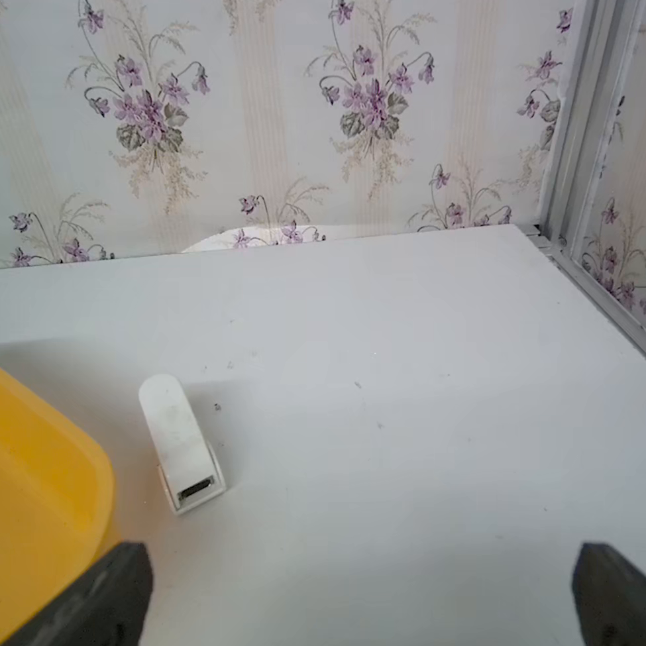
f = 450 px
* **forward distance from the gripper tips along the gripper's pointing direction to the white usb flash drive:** 4.0 in
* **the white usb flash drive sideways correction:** 3.1 in left
